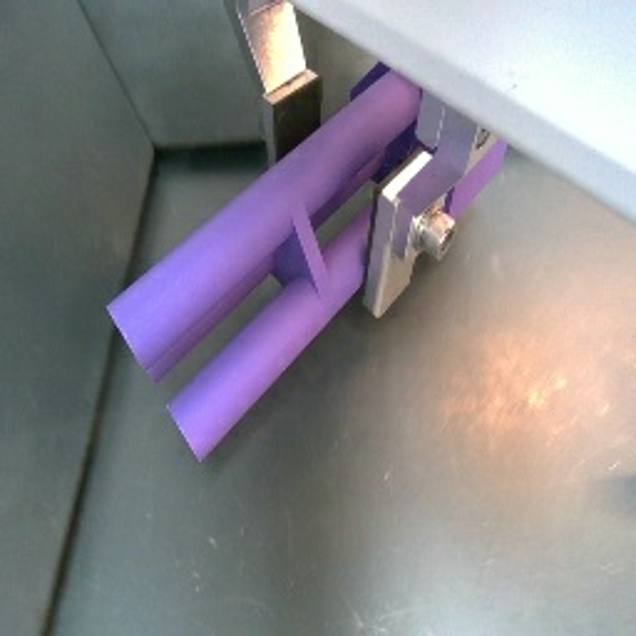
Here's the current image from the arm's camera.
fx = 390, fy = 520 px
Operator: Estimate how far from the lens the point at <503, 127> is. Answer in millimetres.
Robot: That's 65 millimetres.
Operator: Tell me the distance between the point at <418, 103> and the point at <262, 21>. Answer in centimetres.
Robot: Around 6.1 centimetres, point to point.
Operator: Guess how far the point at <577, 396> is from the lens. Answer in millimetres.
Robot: 145 millimetres, roughly.
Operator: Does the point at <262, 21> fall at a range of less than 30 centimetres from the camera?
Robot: Yes
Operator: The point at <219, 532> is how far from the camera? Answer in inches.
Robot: I'd estimate 4.9 inches.
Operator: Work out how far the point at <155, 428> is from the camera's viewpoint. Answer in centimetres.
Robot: Depth: 14.0 centimetres.
